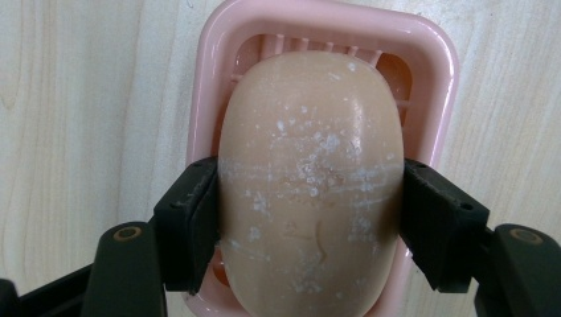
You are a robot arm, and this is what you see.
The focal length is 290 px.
From the viewpoint of this photo, the spot at pixel <167, 20> is 116 mm away.
The spot at pixel <363, 95> lies at roughly 74 mm from the camera.
The depth of the soap at <311, 178> is 73 mm.
The range from the camera to the spot at pixel <23, 260> is 139 mm.
The spot at pixel <360, 46> lies at roughly 82 mm from the camera.
The distance between the lens and the spot at pixel <180, 81> is 121 mm.
From the lens, the spot at pixel <130, 45> is about 118 mm away.
The spot at pixel <523, 33> is at a depth of 119 mm.
